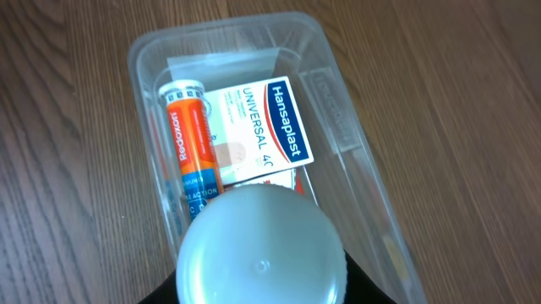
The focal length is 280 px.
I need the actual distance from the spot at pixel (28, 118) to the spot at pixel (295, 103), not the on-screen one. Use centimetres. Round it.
23 cm
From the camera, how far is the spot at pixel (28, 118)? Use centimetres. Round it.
24 cm
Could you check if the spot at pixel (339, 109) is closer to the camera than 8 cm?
no
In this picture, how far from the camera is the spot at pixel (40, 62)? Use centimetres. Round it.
25 cm
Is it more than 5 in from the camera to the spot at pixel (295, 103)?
yes
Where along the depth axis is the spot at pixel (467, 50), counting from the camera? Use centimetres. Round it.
36 cm
